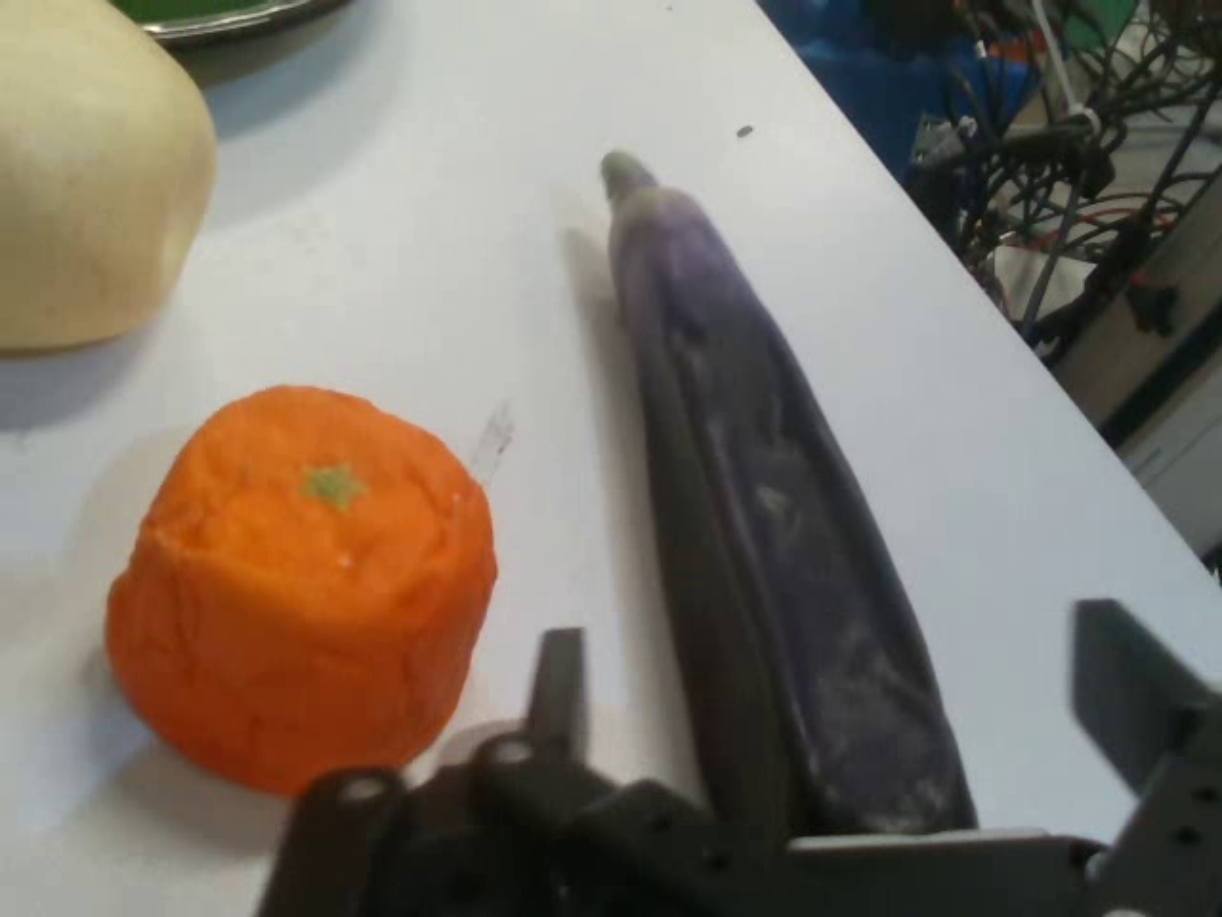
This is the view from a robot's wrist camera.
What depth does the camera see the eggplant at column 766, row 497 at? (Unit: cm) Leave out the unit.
24.5

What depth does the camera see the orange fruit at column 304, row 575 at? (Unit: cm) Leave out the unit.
17.0

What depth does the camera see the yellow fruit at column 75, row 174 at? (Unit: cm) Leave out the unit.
20.2

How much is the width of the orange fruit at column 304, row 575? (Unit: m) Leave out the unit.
0.058

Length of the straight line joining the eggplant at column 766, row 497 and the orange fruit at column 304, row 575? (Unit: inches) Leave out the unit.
4.3

